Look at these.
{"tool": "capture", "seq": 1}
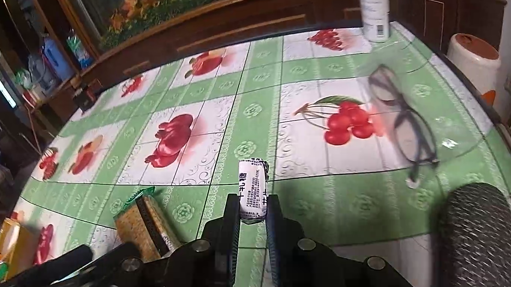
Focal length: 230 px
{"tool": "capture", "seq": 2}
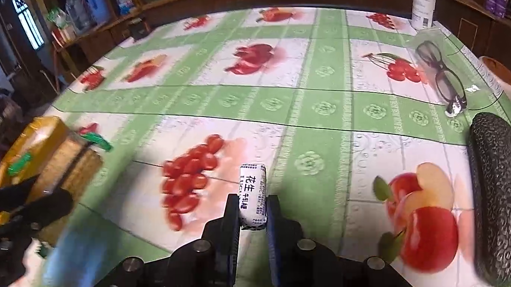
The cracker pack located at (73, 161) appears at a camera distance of 13.5 centimetres.
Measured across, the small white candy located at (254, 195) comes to 1.4 centimetres.
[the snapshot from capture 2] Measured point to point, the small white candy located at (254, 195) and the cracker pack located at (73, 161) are 13.8 centimetres apart.
